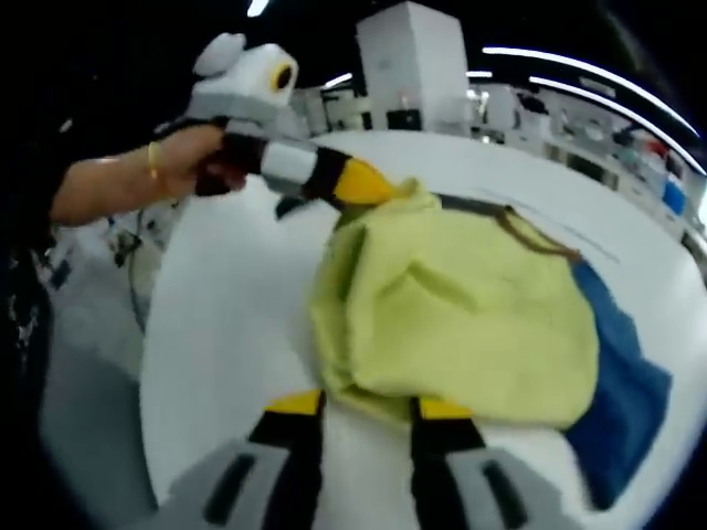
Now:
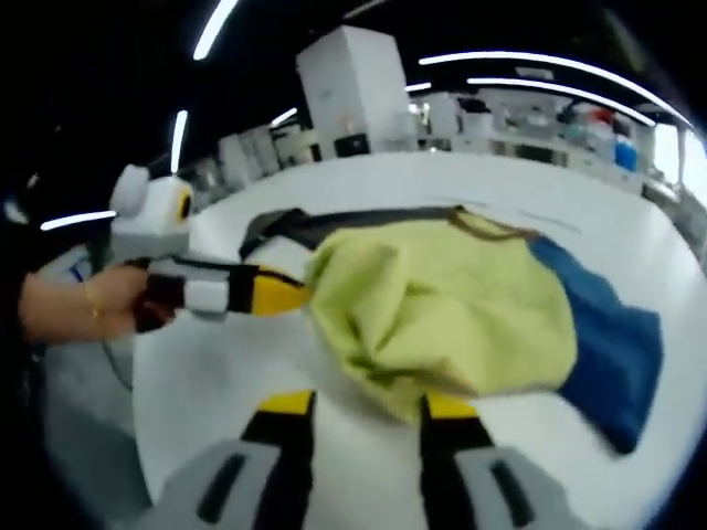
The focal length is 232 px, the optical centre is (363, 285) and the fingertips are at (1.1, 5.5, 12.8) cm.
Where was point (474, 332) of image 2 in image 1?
[495, 348]
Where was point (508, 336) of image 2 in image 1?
[529, 360]
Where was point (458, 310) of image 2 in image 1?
[485, 320]
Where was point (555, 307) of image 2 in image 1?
[582, 342]
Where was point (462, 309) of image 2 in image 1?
[489, 319]
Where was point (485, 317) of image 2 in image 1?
[511, 334]
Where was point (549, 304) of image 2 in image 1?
[577, 337]
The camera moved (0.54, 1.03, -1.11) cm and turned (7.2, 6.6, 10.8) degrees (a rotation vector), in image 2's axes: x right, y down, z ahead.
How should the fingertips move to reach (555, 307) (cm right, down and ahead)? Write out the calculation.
In image 1: (582, 342)
Lens distortion: noticeable, but triangulation still works here
With the camera's turn undone = (582, 342) rotated by (-7.2, -6.6, -10.8) degrees = (550, 329)
Disparity in y = 329 - 307 = 22 px
Pixels from centre = 329 - 285 = 44 px
Depth = (focal length × move down - pixels from centre × move ahead) / disparity = (232 × 1.03 - 44 × (-1.11)) / 22 = (238.96 - (-48.84)) / 22 = 287.8 / 22 = 13.1 cm
Right of the camera ≈ 14.5 cm
Down from the camera ≈ 1.6 cm
Offset = (right, down, depth) - fingertips = (14.5, 1.6, 13.1) - (1.1, 5.5, 12.8) = (13.4, -3.9, 0.3) cm
Would closing now pinch that exact spot? no
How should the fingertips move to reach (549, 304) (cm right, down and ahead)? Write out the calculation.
In image 1: (577, 337)
Lens distortion: too large to triangulate
Estimated depth ≈ 14.2 cm
Right of the camera ≈ 15.0 cm
Down from the camera ≈ 1.5 cm
Offset = (right, down, depth) - fingertips = (15.0, 1.5, 14.2) - (1.1, 5.5, 12.8) = (13.9, -4.0, 1.4) cm
Would closing now pinch that exact spot? no
